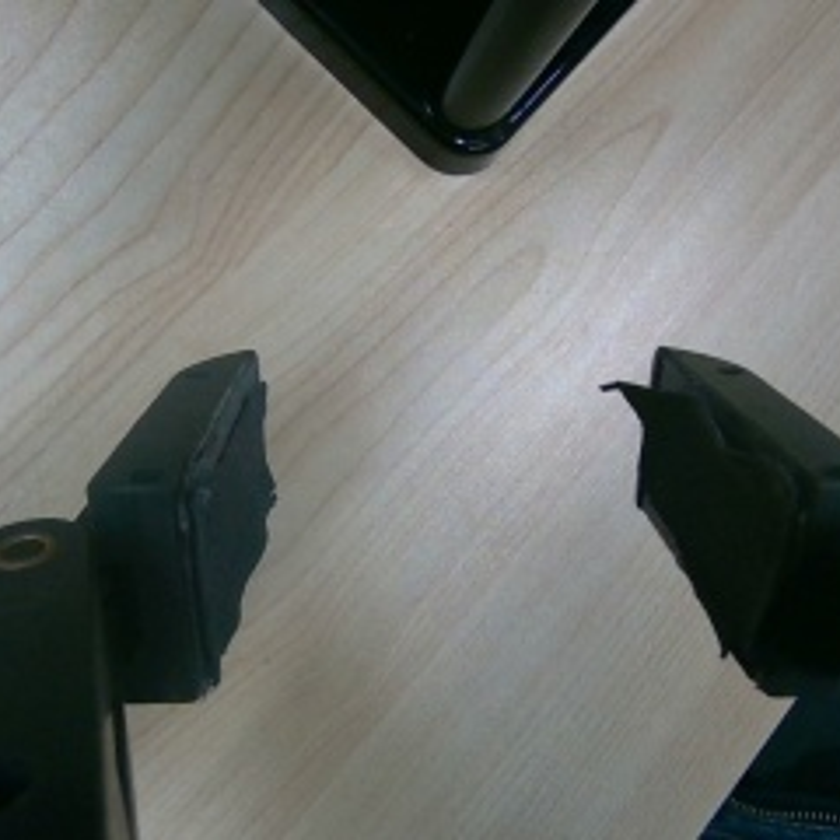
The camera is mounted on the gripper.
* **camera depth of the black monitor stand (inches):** 6.1
